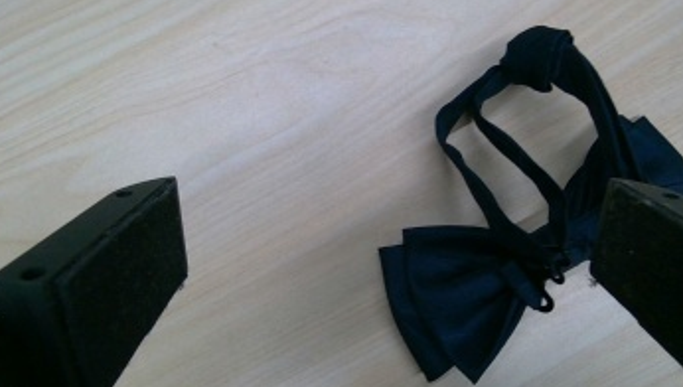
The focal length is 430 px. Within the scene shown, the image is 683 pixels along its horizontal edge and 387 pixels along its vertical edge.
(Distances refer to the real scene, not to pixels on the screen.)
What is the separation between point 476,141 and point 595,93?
4.5 centimetres

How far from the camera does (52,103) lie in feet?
0.574

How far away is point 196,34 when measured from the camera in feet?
0.568

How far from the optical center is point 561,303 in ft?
0.497

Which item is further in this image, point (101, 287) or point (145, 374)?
point (145, 374)

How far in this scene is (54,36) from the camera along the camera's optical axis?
17.8 centimetres

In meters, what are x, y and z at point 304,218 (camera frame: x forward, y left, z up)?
(0.162, 0.013, -0.009)

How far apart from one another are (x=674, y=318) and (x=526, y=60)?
0.304 feet

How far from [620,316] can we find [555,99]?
8.3 centimetres

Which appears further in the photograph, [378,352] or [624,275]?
[378,352]

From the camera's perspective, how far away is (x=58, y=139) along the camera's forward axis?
0.568 feet

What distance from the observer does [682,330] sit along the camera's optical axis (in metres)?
0.071

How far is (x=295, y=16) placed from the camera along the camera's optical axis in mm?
171

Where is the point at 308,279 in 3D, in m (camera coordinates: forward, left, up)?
(0.160, 0.012, -0.032)

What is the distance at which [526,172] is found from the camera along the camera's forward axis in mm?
143

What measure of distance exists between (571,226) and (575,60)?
5.7 centimetres

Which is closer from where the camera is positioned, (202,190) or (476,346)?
(476,346)

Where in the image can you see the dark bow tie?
(494,291)
